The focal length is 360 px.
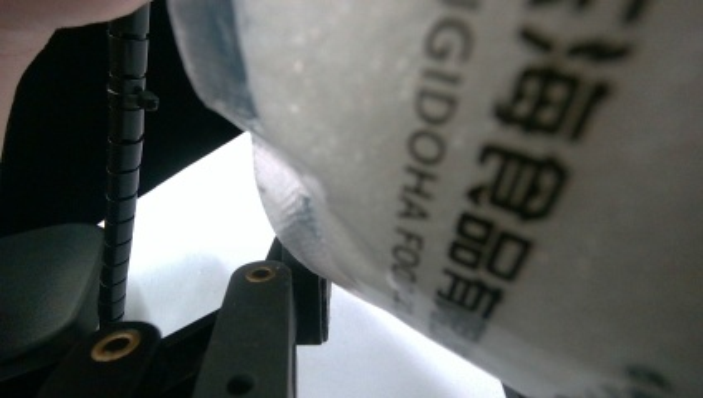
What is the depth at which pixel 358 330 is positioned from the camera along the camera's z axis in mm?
211

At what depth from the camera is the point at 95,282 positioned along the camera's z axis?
0.18 meters

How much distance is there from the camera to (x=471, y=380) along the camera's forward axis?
0.18m

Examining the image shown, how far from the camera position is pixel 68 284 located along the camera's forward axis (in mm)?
176

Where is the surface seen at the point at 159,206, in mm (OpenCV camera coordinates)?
(-181, 6, 342)

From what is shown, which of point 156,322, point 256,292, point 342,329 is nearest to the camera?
point 256,292

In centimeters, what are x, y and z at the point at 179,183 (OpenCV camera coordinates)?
(-17.2, -1.7, 36.2)

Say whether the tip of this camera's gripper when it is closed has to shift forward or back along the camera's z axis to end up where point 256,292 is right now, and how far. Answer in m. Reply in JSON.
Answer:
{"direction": "back", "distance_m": 0.034}

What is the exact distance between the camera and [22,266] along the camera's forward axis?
0.19 m

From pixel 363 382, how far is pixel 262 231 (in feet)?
0.47

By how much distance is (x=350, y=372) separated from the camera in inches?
7.72

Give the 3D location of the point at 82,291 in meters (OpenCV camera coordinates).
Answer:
(-0.130, 0.044, 0.174)

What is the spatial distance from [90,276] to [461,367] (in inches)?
7.64

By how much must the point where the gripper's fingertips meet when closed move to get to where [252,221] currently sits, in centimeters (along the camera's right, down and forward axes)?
(-8.9, 0.9, 18.5)

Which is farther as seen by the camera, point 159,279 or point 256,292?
point 159,279

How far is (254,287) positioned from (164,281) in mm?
235

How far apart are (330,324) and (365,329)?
22 millimetres

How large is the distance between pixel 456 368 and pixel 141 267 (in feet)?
0.82

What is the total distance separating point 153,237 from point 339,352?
0.675 ft

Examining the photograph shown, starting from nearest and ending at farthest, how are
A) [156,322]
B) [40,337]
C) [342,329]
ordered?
1. [40,337]
2. [342,329]
3. [156,322]

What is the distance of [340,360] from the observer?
0.20 metres

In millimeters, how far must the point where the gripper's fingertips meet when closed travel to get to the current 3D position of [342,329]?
124

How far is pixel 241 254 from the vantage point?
10.82 inches

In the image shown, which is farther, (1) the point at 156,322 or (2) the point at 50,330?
(1) the point at 156,322

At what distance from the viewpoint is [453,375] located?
18.1cm

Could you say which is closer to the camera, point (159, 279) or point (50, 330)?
point (50, 330)
